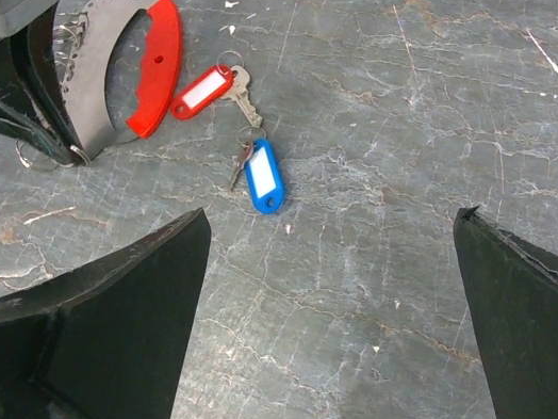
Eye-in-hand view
required lateral move for the red tag seen at [207, 89] = Left.
fingertips to the key seen at [239, 94] = 17.9 cm.
lateral correction for the blue tag seen at [263, 176] = 4.0 cm left.
the blue tag seen at [263, 176] along-axis distance ahead of gripper = 8.4 cm.
